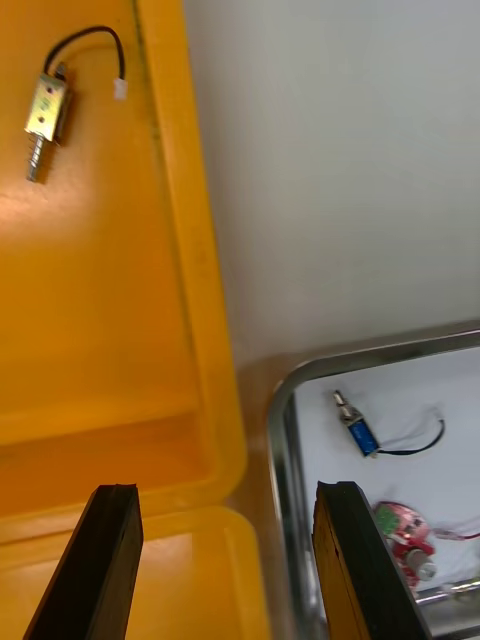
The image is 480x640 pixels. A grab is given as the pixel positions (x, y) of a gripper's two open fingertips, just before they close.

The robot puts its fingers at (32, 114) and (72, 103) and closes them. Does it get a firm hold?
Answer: No

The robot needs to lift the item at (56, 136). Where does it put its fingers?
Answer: [[18, 101], [90, 121]]

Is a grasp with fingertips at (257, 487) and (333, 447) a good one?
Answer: No

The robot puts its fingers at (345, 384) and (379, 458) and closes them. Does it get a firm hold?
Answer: Yes

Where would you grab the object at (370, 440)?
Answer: [[333, 437], [377, 413]]

